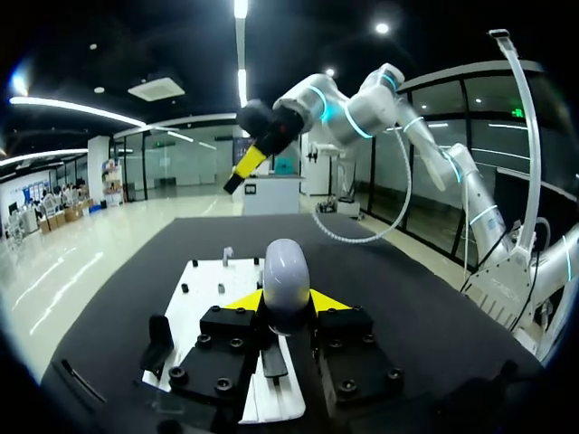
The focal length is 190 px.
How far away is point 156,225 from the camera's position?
95.10 inches

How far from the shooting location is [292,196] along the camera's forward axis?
93.08 inches

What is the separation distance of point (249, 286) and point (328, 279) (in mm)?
135

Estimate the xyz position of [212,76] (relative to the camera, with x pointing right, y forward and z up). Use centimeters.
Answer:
(-138.3, 237.2, 248.4)

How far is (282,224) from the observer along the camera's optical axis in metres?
0.607

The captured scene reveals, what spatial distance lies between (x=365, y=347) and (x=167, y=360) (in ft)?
0.651

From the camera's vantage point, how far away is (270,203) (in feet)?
7.665

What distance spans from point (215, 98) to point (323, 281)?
439.1 cm

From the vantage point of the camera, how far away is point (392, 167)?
283.1cm

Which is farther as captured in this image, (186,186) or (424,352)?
(186,186)

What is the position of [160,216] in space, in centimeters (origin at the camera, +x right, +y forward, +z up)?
(-238.3, 285.8, 6.9)

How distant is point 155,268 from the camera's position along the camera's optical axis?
1.001ft

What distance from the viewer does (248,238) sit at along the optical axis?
0.492m

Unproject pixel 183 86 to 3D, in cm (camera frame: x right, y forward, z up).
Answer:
(-196.7, 237.4, 241.8)

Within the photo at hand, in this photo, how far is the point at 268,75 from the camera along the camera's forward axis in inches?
103.17

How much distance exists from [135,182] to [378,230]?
19.914 feet

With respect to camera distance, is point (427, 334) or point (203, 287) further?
point (203, 287)

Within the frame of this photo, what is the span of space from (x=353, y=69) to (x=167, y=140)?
4.752 metres

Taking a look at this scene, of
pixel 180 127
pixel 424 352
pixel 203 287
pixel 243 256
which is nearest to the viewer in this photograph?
pixel 424 352

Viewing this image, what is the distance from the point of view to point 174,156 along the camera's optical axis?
4.217 metres

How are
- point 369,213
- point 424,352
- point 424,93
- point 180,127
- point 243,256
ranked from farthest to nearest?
point 180,127 > point 369,213 > point 424,93 > point 243,256 > point 424,352

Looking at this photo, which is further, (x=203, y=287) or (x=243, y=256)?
(x=243, y=256)

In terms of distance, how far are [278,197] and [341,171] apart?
1.478 metres
